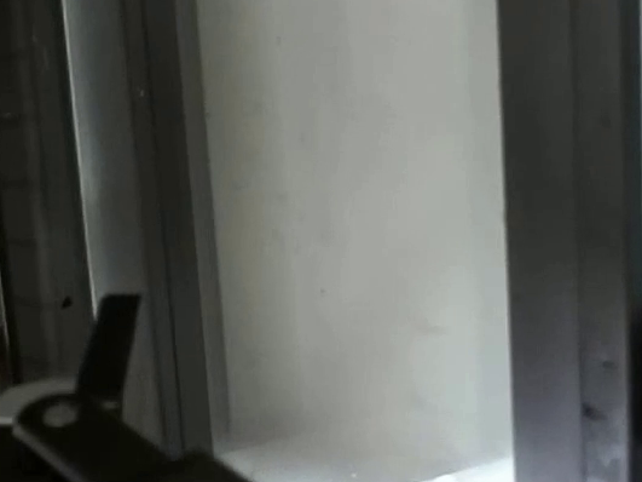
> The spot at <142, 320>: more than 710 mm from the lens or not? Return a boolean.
false
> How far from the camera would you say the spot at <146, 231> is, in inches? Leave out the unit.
11.7
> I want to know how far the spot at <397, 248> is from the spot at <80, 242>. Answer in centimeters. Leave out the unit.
10.7
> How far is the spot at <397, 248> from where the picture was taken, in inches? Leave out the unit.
10.3
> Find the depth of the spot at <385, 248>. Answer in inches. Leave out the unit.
10.4
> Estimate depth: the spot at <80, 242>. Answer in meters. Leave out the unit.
0.292
